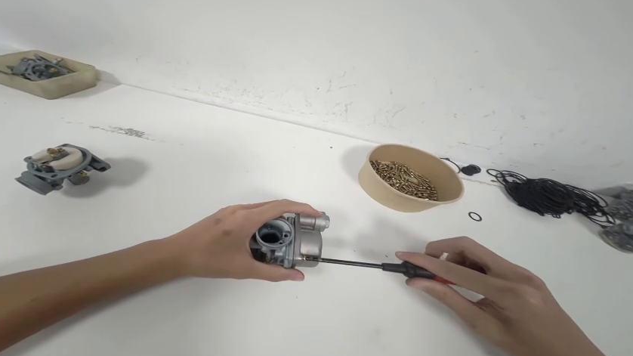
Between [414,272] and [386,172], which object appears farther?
[386,172]

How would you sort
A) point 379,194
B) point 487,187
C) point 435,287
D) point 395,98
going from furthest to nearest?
point 487,187, point 395,98, point 379,194, point 435,287

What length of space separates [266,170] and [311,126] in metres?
0.184

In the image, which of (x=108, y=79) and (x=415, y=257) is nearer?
(x=415, y=257)

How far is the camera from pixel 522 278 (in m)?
0.236

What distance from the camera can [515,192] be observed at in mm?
480

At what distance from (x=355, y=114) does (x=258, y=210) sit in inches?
12.74

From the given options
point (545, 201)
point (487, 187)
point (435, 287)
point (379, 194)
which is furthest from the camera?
point (487, 187)

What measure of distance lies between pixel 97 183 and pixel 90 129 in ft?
0.477

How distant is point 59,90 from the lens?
34.7 centimetres

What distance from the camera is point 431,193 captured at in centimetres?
42.0

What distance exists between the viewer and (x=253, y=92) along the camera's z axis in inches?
16.85

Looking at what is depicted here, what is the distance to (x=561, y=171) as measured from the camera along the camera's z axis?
52.8 cm

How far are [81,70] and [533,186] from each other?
0.877 m

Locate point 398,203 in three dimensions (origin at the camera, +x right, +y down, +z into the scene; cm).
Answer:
(11.1, 4.3, 35.9)

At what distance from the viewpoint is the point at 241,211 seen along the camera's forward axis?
0.236m

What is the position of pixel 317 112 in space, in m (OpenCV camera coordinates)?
(0.003, -0.172, 0.452)

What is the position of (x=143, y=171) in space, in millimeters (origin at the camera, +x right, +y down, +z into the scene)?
(-251, -11, 313)

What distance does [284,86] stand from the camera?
1.335 feet

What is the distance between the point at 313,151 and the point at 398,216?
193mm

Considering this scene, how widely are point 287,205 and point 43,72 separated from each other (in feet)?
1.775

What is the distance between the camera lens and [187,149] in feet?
1.195

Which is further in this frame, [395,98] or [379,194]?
[395,98]
